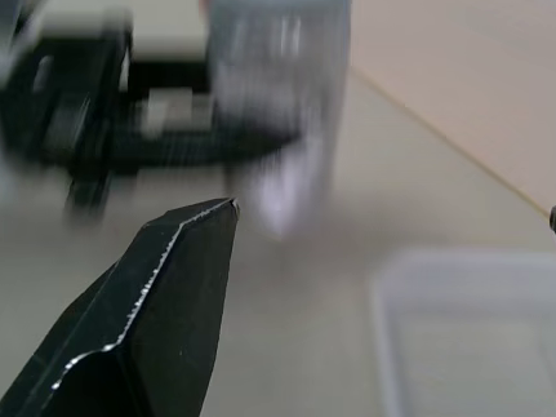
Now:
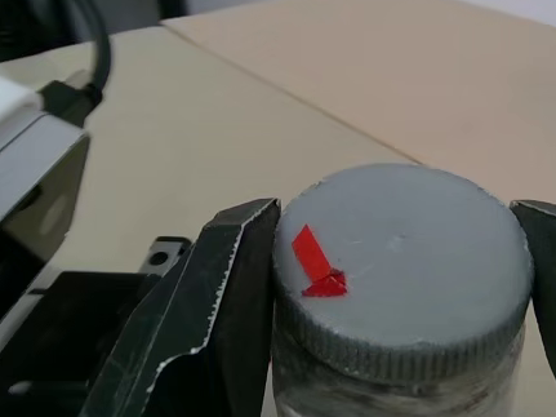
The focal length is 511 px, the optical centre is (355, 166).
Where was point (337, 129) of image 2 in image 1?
hidden
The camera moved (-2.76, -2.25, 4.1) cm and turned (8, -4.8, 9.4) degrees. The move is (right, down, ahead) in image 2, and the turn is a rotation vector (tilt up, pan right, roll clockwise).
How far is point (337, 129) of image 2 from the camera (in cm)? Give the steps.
In image 1: hidden, so can't triangulate
Depth by eye ≈ 44.6 cm
